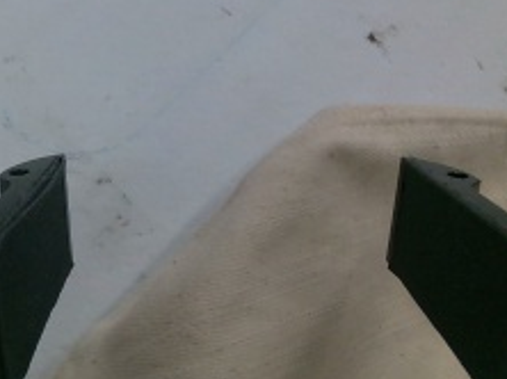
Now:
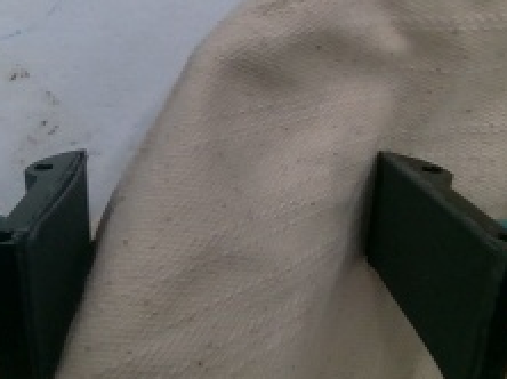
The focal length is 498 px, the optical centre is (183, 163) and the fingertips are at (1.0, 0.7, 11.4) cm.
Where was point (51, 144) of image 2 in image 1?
[123, 234]
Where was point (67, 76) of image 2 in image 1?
[139, 184]
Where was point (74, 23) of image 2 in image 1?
[147, 147]
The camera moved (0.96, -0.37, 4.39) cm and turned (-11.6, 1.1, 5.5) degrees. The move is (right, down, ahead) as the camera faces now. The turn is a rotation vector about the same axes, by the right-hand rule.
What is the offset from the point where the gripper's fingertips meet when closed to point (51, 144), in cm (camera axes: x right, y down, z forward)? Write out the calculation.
Same point in image 1: (123, 234)
Lens distortion: small
Without the rotation = (123, 234) rotated by (11.6, -1.1, -5.5) degrees = (116, 139)
Shift in x = 116 - 51 = 65 px
Pixels from centre = 116 - 183 = -67 px
Depth = (focal length × move right - pixels from centre × move ahead) / shift = (498 × 0.96 - (-67) × 4.39) / 65 = (478.08 - (-294.13)) / 65 = 772.21 / 65 = 11.9 cm
Right of the camera = (x - centre x) × depth / focal length = (51 - 183) × 11.9 / 498 = -3.2 cm
Down from the camera = (y - centre y) × depth / focal length = (144 - 163) × 11.9 / 498 = -0.5 cm
From the fingertips = (right, down, depth) - fingertips = (-3.2, -0.5, 11.9) - (1.0, 0.7, 11.4) = (-4.2, -1.2, 0.5) cm
Is that point where the fingertips would close? maybe
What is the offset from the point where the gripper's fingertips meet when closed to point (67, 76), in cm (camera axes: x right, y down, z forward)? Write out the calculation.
Same point in image 1: (139, 184)
Lens distortion: small
Without the rotation = (139, 184) rotated by (11.6, -1.1, -5.5) degrees = (126, 87)
Shift in x = 126 - 67 = 59 px
Pixels from centre = 126 - 183 = -57 px
Depth = (focal length × move right - pixels from centre × move ahead) / shift = (498 × 0.96 - (-57) × 4.39) / 59 = (478.08 - (-250.23)) / 59 = 728.31 / 59 = 12.3 cm
Right of the camera = (x - centre x) × depth / focal length = (67 - 183) × 12.3 / 498 = -2.9 cm
Down from the camera = (y - centre y) × depth / focal length = (76 - 163) × 12.3 / 498 = -2.1 cm
From the fingertips = (right, down, depth) - fingertips = (-2.9, -2.1, 12.3) - (1.0, 0.7, 11.4) = (-3.9, -2.8, 0.9) cm
Is that point where the fingertips would close? no
